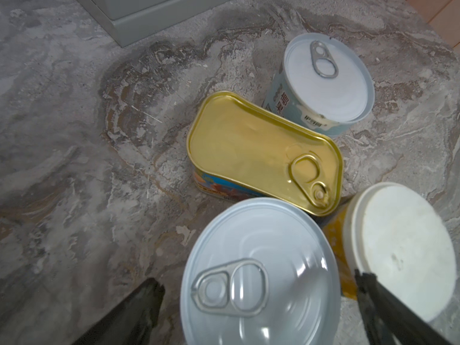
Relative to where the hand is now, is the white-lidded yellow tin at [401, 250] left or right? right
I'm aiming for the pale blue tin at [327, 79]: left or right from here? right
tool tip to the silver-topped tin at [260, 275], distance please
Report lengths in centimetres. around 0.6 cm
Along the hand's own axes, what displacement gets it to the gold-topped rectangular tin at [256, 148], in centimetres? 0.1 cm right, then 4.3 cm up, then 5.8 cm forward
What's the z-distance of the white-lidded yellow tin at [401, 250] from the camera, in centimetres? around 10.2 cm
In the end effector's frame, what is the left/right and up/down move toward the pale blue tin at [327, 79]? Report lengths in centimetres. 5.3 cm right, then 7.8 cm up
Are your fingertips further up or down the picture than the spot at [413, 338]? up
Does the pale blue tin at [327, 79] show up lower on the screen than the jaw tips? no
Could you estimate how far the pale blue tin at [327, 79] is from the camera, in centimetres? around 14.8 cm
